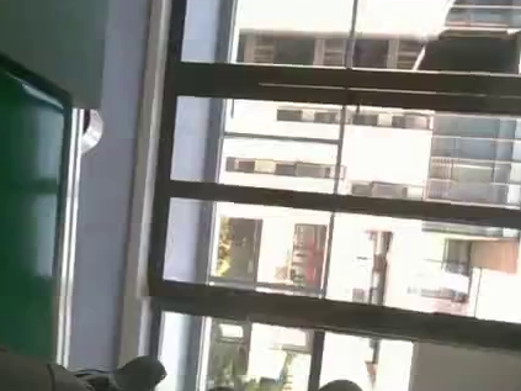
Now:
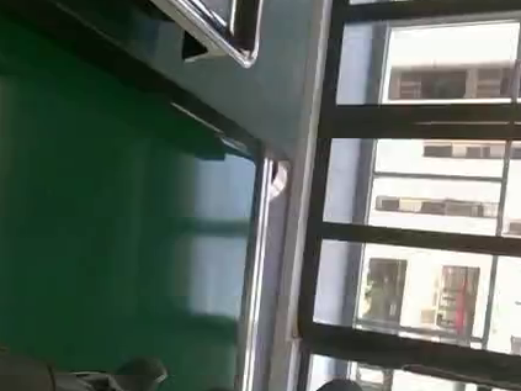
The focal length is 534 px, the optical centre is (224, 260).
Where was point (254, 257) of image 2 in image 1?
[65, 214]
